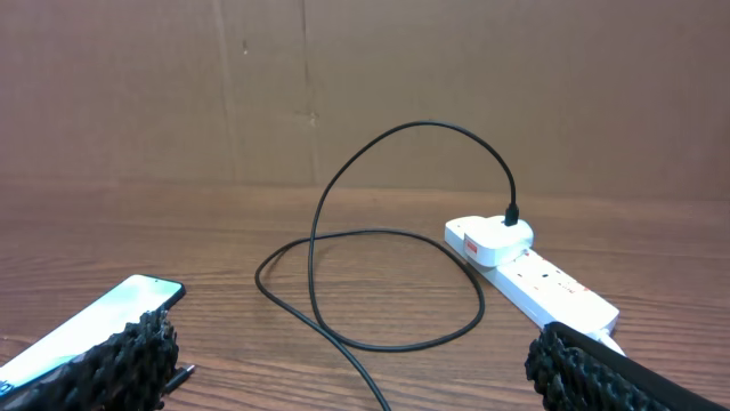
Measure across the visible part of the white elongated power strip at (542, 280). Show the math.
Real size ≈ 5.8 cm
Edges: (518, 308), (556, 266)
Size in pixels = √((556 - 518)² + (308 - 266)²) = 57 px
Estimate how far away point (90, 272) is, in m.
0.435
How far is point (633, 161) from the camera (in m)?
0.562
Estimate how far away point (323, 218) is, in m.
0.542
